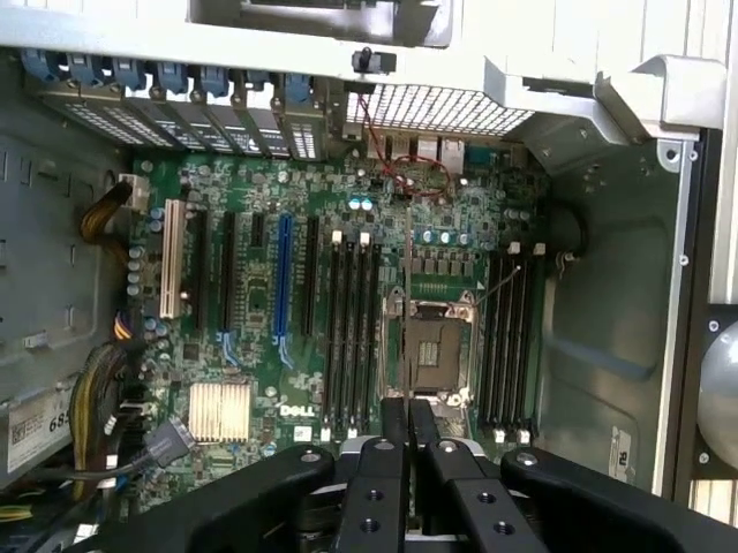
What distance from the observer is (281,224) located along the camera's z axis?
0.342 meters

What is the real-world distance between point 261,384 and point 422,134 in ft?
0.734

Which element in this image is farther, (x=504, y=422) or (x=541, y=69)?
(x=504, y=422)

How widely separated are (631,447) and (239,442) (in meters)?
0.268

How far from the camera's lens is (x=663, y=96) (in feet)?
0.695

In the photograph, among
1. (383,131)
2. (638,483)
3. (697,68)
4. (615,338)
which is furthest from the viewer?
(383,131)

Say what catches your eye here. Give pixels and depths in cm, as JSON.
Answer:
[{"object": "motherboard", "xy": [254, 334], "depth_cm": 34.9}, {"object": "processor socket", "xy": [428, 347], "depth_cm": 36.1}]

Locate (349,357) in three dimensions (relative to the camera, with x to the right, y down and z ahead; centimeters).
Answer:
(-1.4, 5.9, 35.5)

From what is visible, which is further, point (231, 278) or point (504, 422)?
point (504, 422)

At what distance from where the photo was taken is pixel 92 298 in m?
0.311

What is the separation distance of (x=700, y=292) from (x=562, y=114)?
11.0 centimetres

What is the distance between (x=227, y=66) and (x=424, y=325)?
0.766 ft

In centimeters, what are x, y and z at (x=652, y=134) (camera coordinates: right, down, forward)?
(13.5, -7.0, 21.4)

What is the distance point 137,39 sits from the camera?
0.189 m

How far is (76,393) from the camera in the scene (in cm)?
26.1

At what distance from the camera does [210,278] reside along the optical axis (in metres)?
0.344

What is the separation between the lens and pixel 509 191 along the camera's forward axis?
362 millimetres

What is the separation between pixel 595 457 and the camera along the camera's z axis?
0.287 meters
